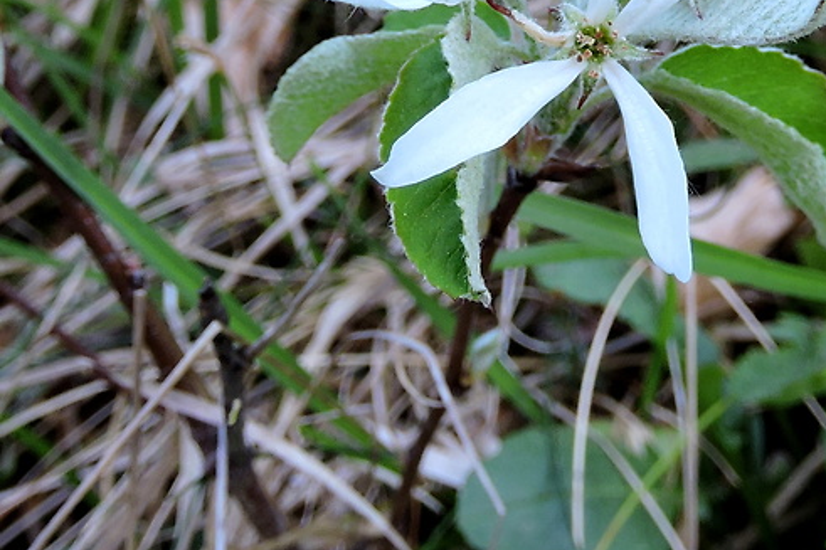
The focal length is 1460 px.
Quick one: depth of the green leaf @ (438, 194)? Give it in cm. Round it. Tell me briefly.
In this image, the depth of the green leaf @ (438, 194) is roughly 13 centimetres.
